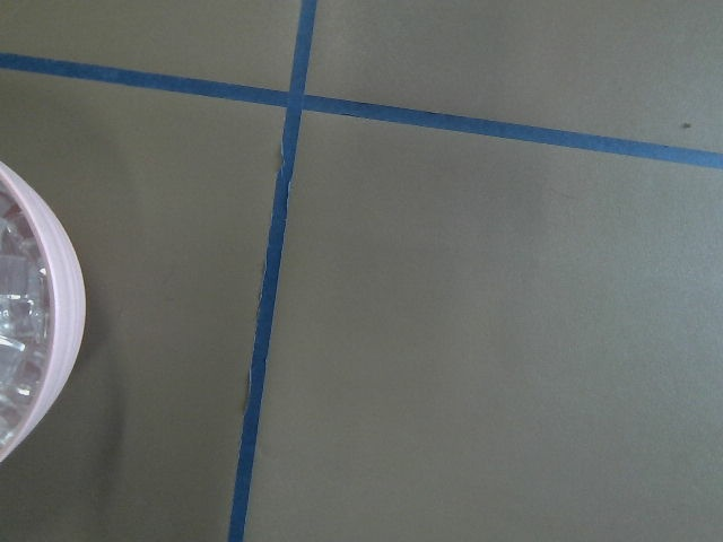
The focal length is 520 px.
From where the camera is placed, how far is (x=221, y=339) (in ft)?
1.11

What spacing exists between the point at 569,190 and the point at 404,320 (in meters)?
0.14

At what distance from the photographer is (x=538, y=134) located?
0.35 m

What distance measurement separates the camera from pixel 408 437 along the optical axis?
0.34 m

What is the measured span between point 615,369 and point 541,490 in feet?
0.31

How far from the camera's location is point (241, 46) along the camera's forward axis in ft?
1.11

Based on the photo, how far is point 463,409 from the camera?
0.34 m

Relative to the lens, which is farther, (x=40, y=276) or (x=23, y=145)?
(x=23, y=145)

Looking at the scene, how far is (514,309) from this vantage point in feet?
1.13

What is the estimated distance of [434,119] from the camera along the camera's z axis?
34.3 cm

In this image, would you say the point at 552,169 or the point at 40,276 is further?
the point at 552,169

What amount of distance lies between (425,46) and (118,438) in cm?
32.4

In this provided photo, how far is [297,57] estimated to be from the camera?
0.34m

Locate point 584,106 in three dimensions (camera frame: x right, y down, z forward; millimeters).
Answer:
(147, -108, 347)

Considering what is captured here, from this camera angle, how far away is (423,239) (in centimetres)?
34.3

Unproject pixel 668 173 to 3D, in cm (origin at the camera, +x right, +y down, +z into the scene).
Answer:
(20.4, -6.4, 34.9)

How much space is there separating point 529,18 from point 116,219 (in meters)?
0.30

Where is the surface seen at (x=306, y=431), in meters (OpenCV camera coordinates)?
(-0.037, 0.106, 0.340)

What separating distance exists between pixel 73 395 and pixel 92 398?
0.01 meters

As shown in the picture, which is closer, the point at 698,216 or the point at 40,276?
the point at 40,276

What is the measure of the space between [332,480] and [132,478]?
129 mm
